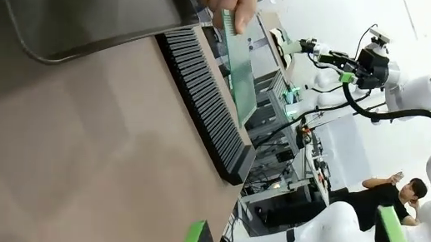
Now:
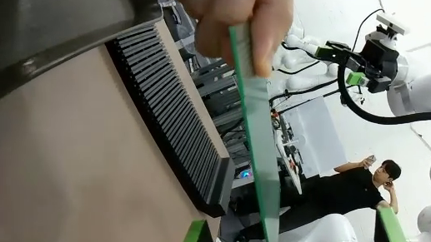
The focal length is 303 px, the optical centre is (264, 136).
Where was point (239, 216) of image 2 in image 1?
[269, 227]
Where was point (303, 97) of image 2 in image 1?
[333, 114]
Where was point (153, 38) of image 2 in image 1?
[195, 46]
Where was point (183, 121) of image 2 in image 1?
[215, 109]
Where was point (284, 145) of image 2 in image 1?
[314, 158]
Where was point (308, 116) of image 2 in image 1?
[338, 132]
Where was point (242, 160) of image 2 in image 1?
[273, 173]
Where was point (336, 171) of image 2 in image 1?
[364, 187]
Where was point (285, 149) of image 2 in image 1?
[314, 162]
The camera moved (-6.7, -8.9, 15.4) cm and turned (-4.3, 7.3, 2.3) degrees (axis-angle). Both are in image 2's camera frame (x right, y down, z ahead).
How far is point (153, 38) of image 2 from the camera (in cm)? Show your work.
Match in image 1: (195, 46)
Lens distortion: too large to triangulate
Depth: about 55.9 cm
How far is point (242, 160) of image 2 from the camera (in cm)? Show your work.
Match in image 1: (273, 173)
Lens distortion: small
Without the rotation = (273, 173) rotated by (4.3, -7.3, -2.3) degrees = (235, 151)
Shift in y = 151 - 160 = -9 px, too small to triangulate
Depth: about 275.7 cm
